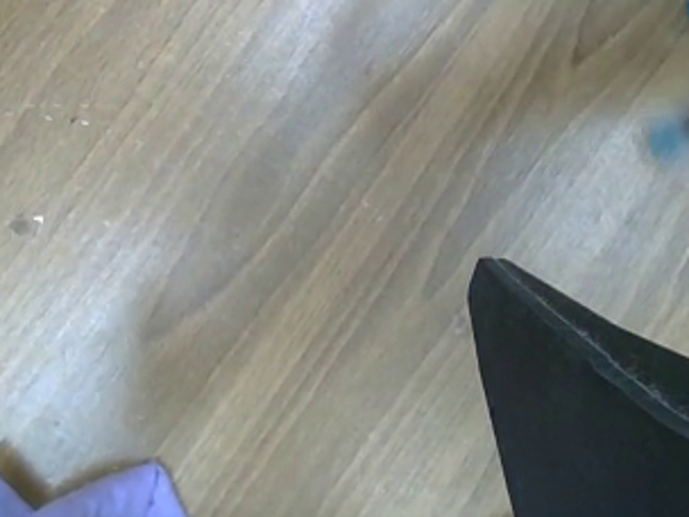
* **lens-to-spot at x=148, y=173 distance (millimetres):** 300
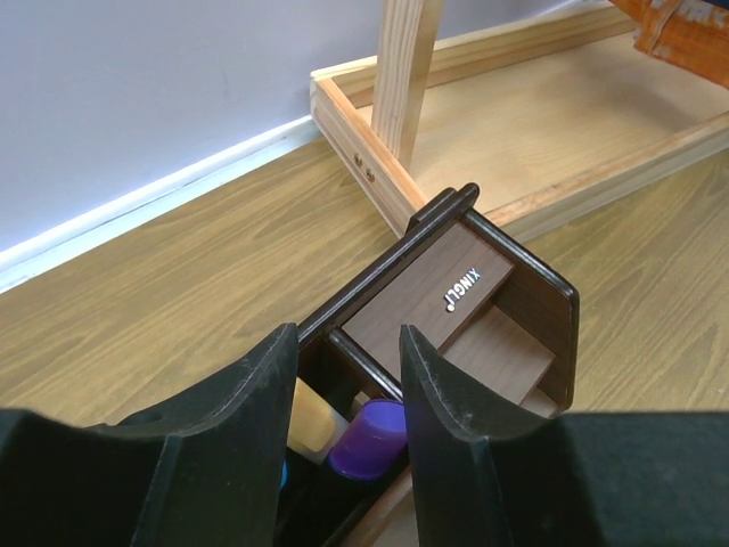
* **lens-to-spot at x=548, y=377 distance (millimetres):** 272
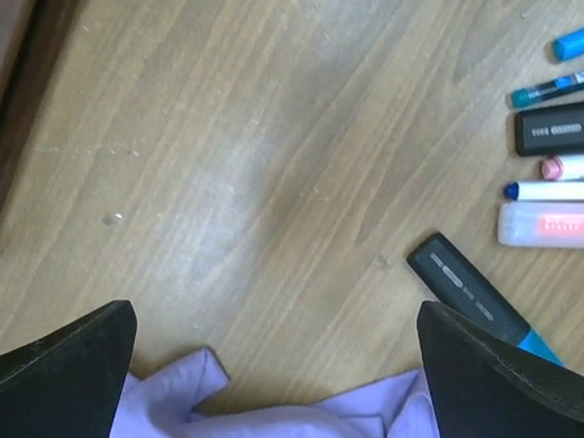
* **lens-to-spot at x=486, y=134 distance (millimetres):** 272
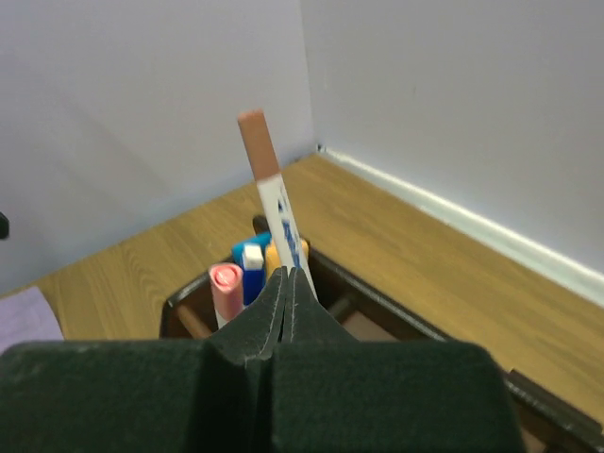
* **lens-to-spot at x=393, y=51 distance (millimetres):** 447
